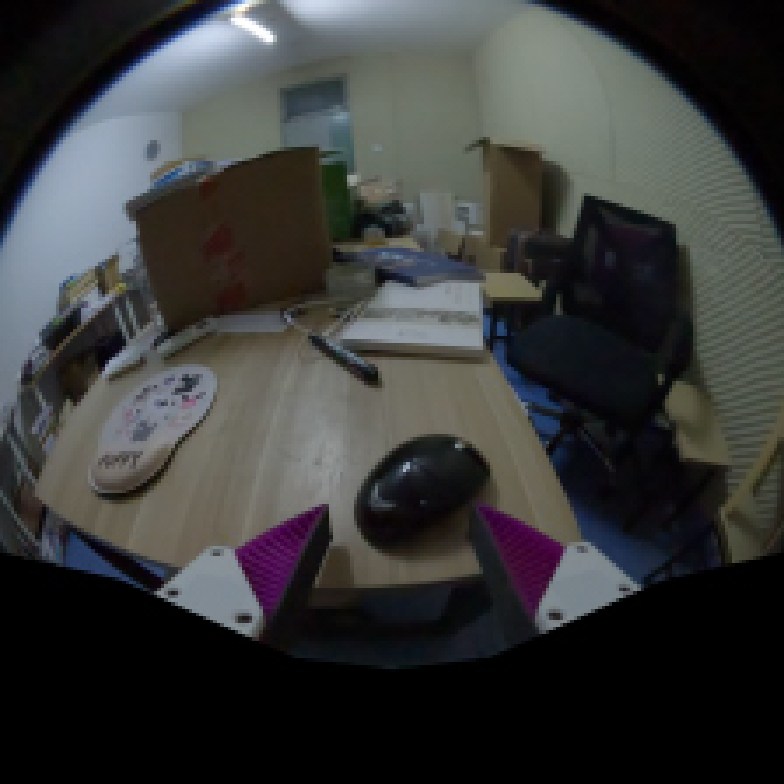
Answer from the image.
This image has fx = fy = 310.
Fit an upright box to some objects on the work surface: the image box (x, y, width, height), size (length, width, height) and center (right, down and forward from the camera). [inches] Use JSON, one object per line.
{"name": "black computer mouse", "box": [354, 434, 136, 112], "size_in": [3.8, 2.1, 1.5], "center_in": [0.8, 2.6, 7.9]}

